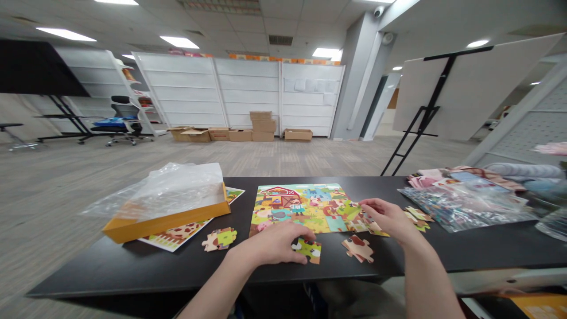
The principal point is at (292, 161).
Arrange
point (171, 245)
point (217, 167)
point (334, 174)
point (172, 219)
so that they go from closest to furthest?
point (171, 245) < point (172, 219) < point (217, 167) < point (334, 174)

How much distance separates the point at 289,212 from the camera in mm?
392

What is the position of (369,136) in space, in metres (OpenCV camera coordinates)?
(1.842, -0.783, 3.280)

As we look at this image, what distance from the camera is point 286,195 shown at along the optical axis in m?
0.464

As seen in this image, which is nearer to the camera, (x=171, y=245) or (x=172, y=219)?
(x=171, y=245)

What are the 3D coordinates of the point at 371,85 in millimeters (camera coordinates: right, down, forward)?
(1419, -1809, 2470)

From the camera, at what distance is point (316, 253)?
11.30 inches

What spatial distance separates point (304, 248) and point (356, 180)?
1.509m

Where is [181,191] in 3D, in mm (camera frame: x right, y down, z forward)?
(-294, 106, 365)

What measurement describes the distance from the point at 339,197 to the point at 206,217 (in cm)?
40.4

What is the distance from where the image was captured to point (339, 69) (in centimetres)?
236.7

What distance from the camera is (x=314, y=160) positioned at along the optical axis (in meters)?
2.042

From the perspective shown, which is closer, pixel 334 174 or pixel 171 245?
pixel 171 245

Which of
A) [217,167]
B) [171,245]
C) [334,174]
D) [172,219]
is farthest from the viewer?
[334,174]

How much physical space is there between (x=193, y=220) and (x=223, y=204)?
0.089m

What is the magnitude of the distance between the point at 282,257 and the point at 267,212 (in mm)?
171

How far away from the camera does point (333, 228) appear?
1.137 feet

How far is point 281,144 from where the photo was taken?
274.2cm

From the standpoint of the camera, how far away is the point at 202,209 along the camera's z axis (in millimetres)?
350

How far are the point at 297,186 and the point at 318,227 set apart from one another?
0.199m

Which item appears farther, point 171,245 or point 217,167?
point 217,167

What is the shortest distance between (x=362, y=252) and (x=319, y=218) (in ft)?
0.407

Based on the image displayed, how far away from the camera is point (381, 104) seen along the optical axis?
281.0 centimetres
